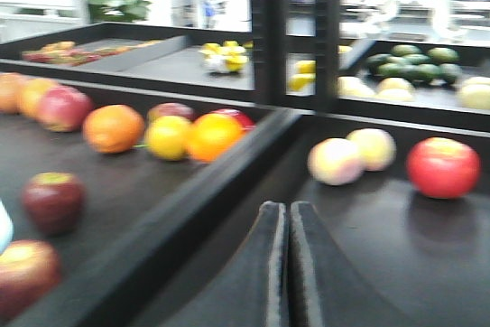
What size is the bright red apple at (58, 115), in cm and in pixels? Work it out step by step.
Real size ~ 9.7 cm
Endpoints: (49, 129), (76, 90)
Size in pixels = sqrt((76 - 49)**2 + (129 - 90)**2) = 47 px
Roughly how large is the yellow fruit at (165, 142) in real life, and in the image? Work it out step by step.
Real size ~ 7.8 cm
Endpoints: (163, 158), (169, 115)
Size in pixels = sqrt((169 - 163)**2 + (158 - 115)**2) = 43 px
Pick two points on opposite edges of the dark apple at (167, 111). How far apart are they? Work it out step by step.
Real size ~ 9.1 cm
Endpoints: (148, 112), (194, 111)
Size in pixels = sqrt((194 - 148)**2 + (112 - 111)**2) = 46 px
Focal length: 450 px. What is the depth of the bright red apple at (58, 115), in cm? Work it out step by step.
Distance from the camera = focal length * real size / size in pixels = 450 * 9.7 / 47 = 92.9 cm
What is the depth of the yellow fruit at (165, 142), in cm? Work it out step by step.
Distance from the camera = focal length * real size / size in pixels = 450 * 7.8 / 43 = 81.6 cm
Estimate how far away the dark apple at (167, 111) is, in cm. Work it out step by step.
Distance from the camera = focal length * real size / size in pixels = 450 * 9.1 / 46 = 89.0 cm
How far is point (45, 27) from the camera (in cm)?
198.0
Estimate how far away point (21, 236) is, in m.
0.597
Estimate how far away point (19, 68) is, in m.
1.240
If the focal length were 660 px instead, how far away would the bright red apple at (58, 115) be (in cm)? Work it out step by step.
Distance from the camera = focal length * real size / size in pixels = 660 * 9.7 / 47 = 136.2 cm
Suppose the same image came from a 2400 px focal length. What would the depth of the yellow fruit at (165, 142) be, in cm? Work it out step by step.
Distance from the camera = focal length * real size / size in pixels = 2400 * 7.8 / 43 = 435.3 cm
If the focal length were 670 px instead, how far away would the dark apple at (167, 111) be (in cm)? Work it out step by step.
Distance from the camera = focal length * real size / size in pixels = 670 * 9.1 / 46 = 132.5 cm
